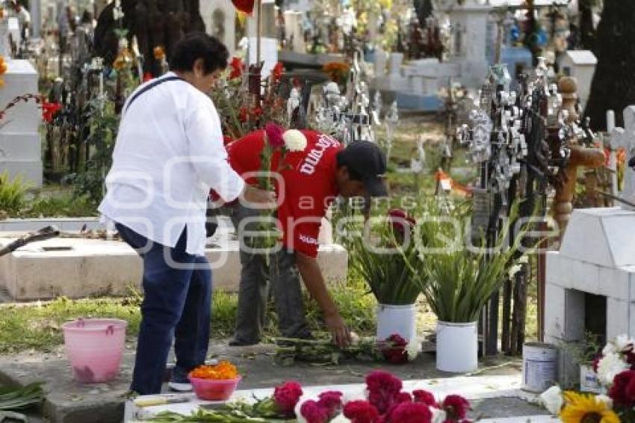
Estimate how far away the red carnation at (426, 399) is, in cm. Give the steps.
Edges: (411, 393), (436, 401)
True size ~ 8.8 cm
Size in pixels = sqrt((436 - 411)**2 + (401 - 393)**2) = 26 px
Focal length ~ 2240 px
Depth = focal length * true size / size in pixels = 2240 * 8.8 / 26 = 758.2 cm
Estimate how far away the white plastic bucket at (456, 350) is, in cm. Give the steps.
Edges: (456, 322), (456, 373)
True size ~ 23.1 cm
Size in pixels = 373 - 322 = 51 px
Depth = focal length * true size / size in pixels = 2240 * 23.1 / 51 = 1014.6 cm
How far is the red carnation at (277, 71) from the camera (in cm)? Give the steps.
Edges: (282, 63), (272, 80)
True size ~ 13.1 cm
Size in pixels = sqrt((282 - 272)**2 + (80 - 63)**2) = 20 px
Depth = focal length * true size / size in pixels = 2240 * 13.1 / 20 = 1467.2 cm
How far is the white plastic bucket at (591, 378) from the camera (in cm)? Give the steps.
Edges: (590, 365), (590, 392)
True size ~ 10.3 cm
Size in pixels = 392 - 365 = 27 px
Depth = focal length * true size / size in pixels = 2240 * 10.3 / 27 = 854.5 cm
